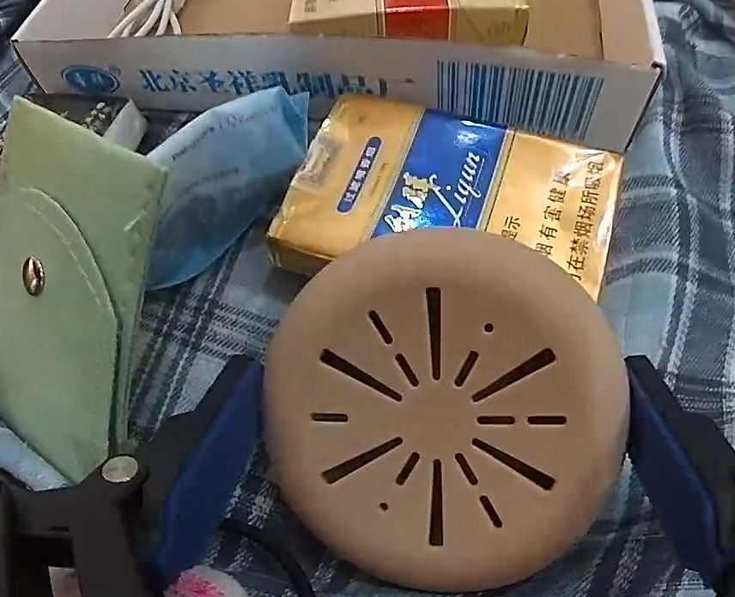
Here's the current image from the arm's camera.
Give the depth of the round tan squishy bun at column 449, row 415 relative to the camera. [m] Number only.
Answer: 0.100
I'd like the distance from the camera to pixel column 428, row 92. [m] Number only.
Answer: 0.148
Next, the distance between the round tan squishy bun at column 449, row 415 and pixel column 402, row 397. [m] Number only.
Answer: 0.010
